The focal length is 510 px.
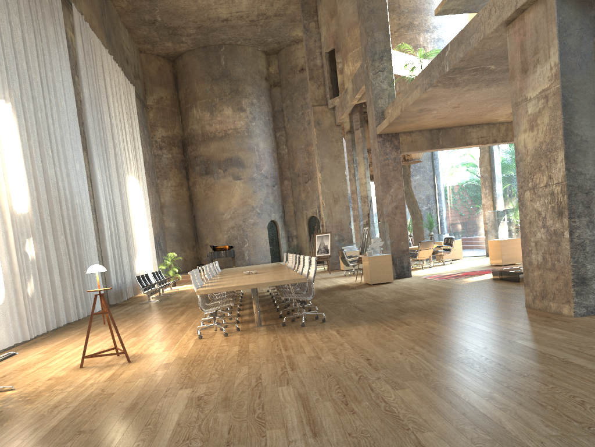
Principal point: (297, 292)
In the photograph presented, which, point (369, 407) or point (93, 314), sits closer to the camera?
point (369, 407)

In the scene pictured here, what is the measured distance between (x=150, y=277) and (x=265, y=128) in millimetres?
11113

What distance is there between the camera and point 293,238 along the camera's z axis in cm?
2886

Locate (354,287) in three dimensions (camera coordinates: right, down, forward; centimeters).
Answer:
(143, -14, 1293)

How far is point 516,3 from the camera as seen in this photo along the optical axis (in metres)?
6.35

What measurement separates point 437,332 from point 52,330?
821 cm

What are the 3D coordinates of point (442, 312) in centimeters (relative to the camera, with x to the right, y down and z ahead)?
(218, 29, 766)

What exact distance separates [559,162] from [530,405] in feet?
12.7

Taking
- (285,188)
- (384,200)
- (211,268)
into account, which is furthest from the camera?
(285,188)

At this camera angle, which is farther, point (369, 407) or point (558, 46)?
point (558, 46)

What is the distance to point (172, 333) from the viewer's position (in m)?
8.62

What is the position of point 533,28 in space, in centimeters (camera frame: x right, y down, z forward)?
(293, -327, 633)

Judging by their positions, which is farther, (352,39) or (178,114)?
(178,114)

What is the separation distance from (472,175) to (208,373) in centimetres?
3570

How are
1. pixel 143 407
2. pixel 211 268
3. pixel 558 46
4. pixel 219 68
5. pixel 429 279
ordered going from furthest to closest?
pixel 219 68 → pixel 429 279 → pixel 211 268 → pixel 558 46 → pixel 143 407

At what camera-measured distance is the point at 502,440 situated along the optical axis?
2982mm

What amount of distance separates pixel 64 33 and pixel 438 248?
44.6ft

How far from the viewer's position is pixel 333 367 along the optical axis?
201 inches

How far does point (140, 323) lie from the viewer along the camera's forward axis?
10.4 metres

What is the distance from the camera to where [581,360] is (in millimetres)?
4390

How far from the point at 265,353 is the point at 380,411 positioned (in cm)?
266

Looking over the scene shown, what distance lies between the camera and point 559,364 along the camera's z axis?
4.34 metres

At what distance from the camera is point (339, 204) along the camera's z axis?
67.2ft
